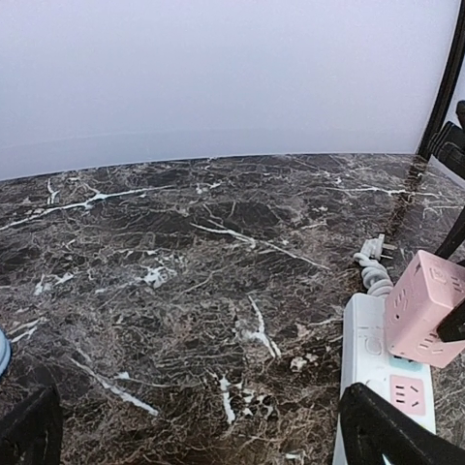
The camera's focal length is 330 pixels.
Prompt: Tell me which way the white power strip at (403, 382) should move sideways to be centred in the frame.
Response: Left.

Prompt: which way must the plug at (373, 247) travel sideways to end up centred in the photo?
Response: Left.

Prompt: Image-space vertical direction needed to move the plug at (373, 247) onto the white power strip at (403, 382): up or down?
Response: Down.

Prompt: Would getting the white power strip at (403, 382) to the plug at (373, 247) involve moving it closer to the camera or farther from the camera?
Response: Farther.

